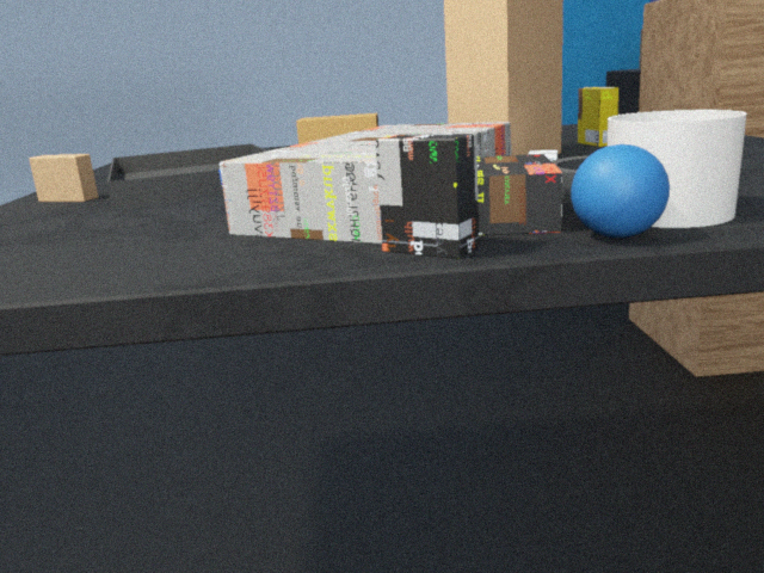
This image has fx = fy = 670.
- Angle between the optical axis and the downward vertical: 72°
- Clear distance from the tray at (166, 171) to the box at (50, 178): 15 millimetres
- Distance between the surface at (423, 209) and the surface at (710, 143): 183 millimetres
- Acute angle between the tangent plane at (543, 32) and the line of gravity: 0°
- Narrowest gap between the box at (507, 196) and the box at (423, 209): 25 millimetres
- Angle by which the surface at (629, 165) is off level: 47°
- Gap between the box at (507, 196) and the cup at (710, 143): 37 millimetres
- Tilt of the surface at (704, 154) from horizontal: 89°
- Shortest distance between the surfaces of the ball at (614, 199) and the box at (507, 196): 8 millimetres
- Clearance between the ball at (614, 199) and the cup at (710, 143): 5 millimetres
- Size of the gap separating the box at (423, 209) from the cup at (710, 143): 109 millimetres
